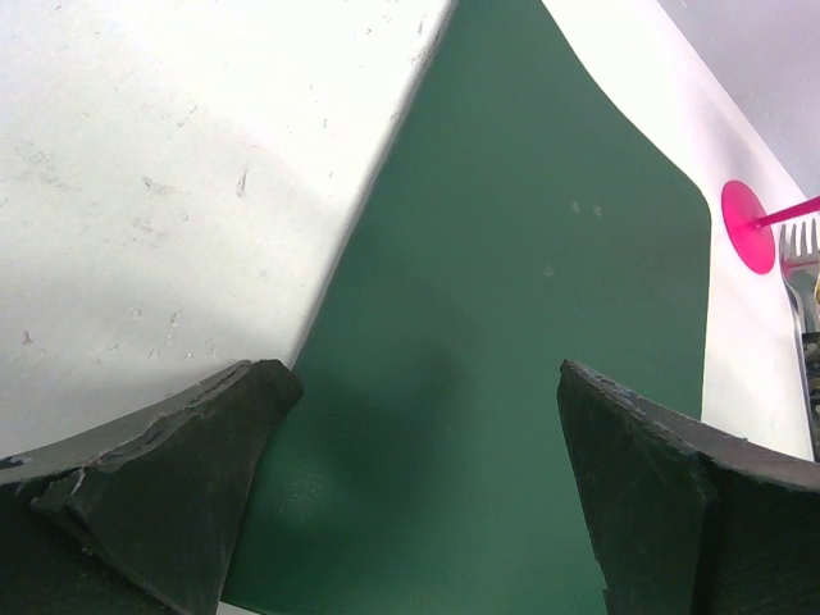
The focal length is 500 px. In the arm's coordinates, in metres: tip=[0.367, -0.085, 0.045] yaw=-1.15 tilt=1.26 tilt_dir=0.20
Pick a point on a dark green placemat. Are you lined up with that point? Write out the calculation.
Dark green placemat: at (528, 237)
Spot straight below the gripper: (369, 384)
Gap right in the image ≈ 0.076 m
Gap up in the image ≈ 0.074 m
Image right, in the arm's axes = (cos(yaw), sin(yaw)) = (cos(-1.15), sin(-1.15)) = (0.408, -0.913)
Image up, in the arm's axes = (-sin(yaw), cos(yaw)) = (0.913, 0.408)
Move = gap right · image right + gap up · image up = 0.076 · (0.408, -0.913) + 0.074 · (0.913, 0.408) = (0.099, -0.039) m
New position = tip + move = (0.367, -0.085) + (0.099, -0.039) = (0.466, -0.124) m
Length of the move = √(0.099² + (-0.039)²) = 0.106 m
Lined up (within 0.02 m)? 0.106 ≥ 0.02, so no
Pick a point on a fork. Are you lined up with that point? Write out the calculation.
Fork: at (798, 263)
Spot straight below the gripper: (369, 384)
Gap right in the image ≈ 0.367 m
Gap up in the image ≈ 0.129 m
Image right, in the arm's axes = (cos(yaw), sin(yaw)) = (cos(-1.15), sin(-1.15)) = (0.408, -0.913)
Image up, in the arm's axes = (-sin(yaw), cos(yaw)) = (0.913, 0.408)
Move = gap right · image right + gap up · image up = 0.367 · (0.408, -0.913) + 0.129 · (0.913, 0.408) = (0.268, -0.282) m
New position = tip + move = (0.367, -0.085) + (0.268, -0.282) = (0.635, -0.367) m
Length of the move = √(0.268² + (-0.282)²) = 0.389 m
Lined up (within 0.02 m)? 0.389 ≥ 0.02, so no
